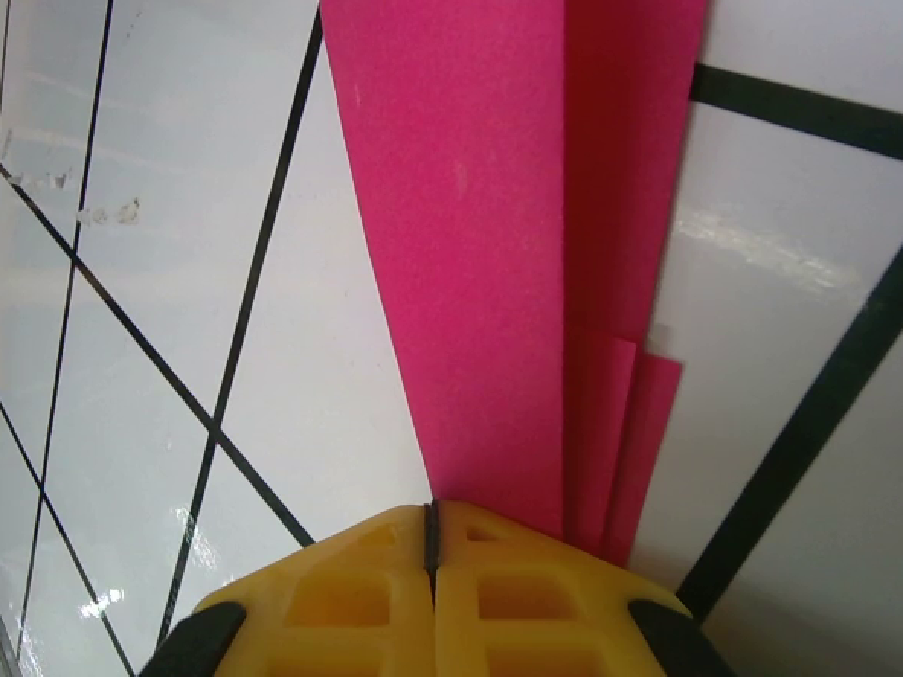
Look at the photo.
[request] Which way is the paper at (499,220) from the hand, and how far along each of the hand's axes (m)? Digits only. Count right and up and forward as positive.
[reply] (+0.008, +0.047, +0.012)
